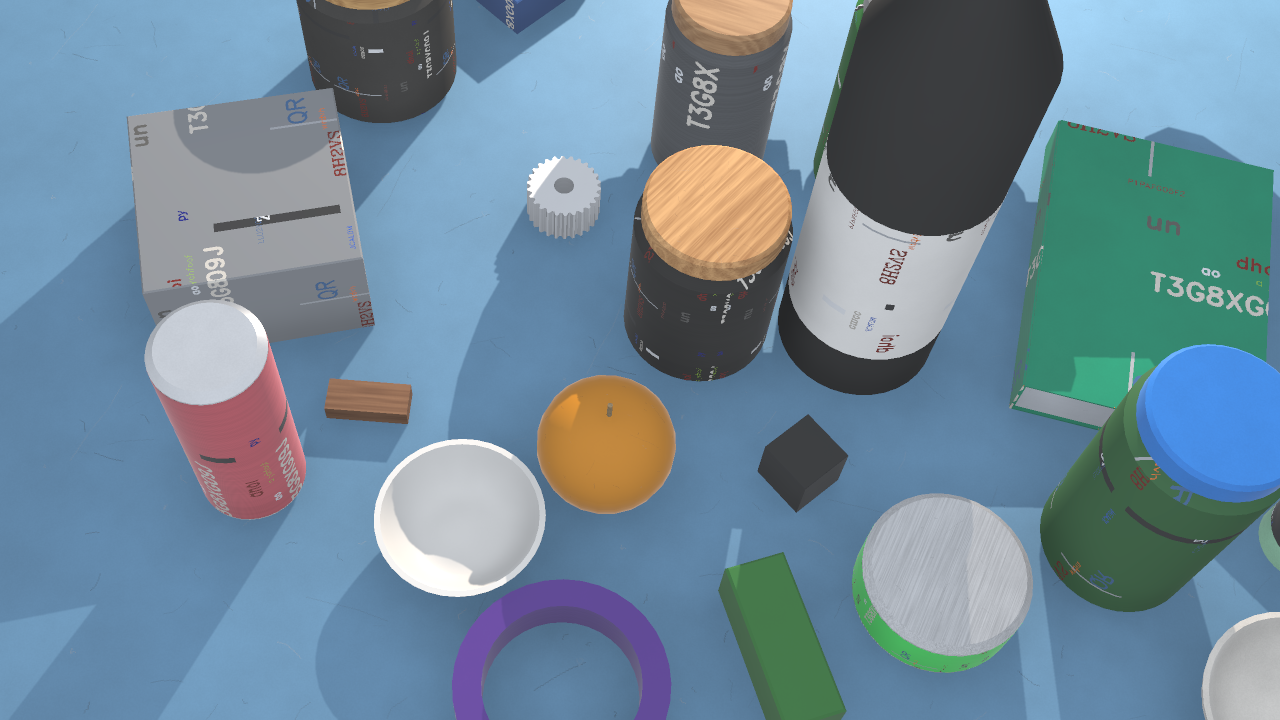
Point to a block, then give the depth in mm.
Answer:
(368,401), 767 mm

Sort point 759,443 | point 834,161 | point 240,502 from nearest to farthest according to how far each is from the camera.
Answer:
point 834,161, point 240,502, point 759,443

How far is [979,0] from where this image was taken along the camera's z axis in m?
0.570

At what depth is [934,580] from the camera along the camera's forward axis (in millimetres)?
712

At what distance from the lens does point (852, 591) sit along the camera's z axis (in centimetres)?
73.9

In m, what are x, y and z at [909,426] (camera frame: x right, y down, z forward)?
(0.147, 0.036, 0.793)

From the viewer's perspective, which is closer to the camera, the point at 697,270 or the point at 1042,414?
the point at 697,270

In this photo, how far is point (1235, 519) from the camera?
2.096ft

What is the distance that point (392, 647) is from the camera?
2.342ft

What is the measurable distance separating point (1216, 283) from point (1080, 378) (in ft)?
0.356

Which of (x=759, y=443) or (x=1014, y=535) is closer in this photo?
(x=1014, y=535)

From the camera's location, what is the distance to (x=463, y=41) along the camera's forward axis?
90.6cm

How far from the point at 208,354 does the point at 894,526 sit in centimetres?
33.8

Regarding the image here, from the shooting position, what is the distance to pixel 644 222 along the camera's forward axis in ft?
2.343

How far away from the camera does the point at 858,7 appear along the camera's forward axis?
0.759 metres

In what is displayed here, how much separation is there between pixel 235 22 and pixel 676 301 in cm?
36.7

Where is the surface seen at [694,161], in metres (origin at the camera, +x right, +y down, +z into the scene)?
(0.027, -0.099, 0.727)

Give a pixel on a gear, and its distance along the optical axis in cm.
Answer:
[563,197], 82.4 cm

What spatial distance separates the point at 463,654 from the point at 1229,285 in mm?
471
